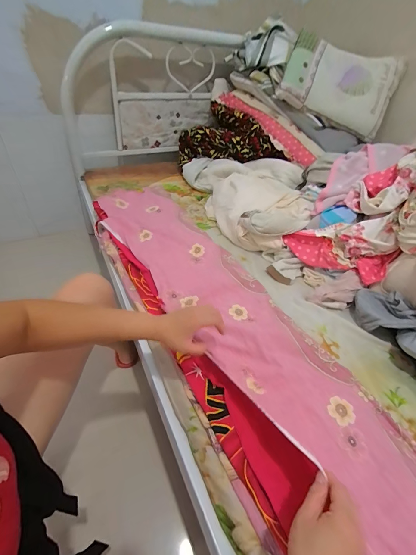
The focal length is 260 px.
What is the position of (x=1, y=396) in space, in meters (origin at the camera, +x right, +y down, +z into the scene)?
(-0.377, 0.217, 0.470)

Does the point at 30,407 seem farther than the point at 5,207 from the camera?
No

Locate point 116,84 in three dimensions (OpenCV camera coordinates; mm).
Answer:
(-421, -890, 1196)

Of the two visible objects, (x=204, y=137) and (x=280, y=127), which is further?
(x=204, y=137)

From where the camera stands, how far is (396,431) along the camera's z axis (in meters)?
0.514

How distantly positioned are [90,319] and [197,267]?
0.428 m

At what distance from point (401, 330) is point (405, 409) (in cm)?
19.6

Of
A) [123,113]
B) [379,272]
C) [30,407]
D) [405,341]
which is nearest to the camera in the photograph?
[30,407]

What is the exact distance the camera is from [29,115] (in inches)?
45.91

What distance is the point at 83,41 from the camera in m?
0.993

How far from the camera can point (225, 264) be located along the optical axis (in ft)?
2.672

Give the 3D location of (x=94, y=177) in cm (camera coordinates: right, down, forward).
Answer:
(-58.4, -51.4, 133.2)

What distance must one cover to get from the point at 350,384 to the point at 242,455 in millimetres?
290

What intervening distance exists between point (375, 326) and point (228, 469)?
1.656 ft

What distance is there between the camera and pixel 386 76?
1.042 metres

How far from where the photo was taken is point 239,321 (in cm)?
66.5

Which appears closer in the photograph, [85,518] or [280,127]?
[85,518]

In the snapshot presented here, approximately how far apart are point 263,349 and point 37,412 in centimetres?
47.8

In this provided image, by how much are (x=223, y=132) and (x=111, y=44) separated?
0.567 m

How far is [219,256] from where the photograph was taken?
0.851 metres

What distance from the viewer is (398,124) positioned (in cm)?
107.9

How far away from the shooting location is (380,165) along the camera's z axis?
0.900 m

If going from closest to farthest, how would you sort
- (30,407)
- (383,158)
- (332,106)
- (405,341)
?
(30,407) → (405,341) → (383,158) → (332,106)
